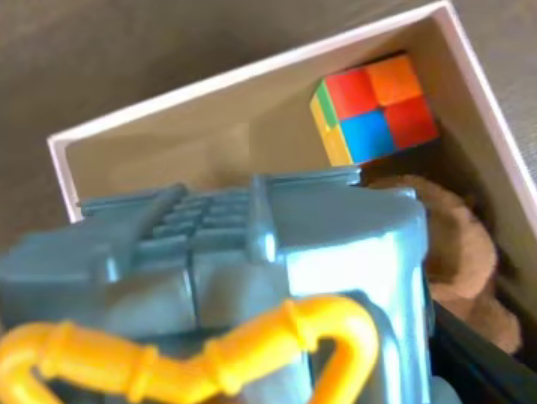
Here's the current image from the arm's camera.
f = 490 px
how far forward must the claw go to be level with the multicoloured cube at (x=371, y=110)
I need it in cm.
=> 17.1
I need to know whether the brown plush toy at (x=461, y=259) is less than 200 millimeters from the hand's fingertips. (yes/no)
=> yes
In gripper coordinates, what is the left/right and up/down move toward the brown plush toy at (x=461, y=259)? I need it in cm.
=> 9.2 right and 6.2 down
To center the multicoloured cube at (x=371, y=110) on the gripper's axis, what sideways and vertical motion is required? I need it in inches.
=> 2.5 right and 0.8 down
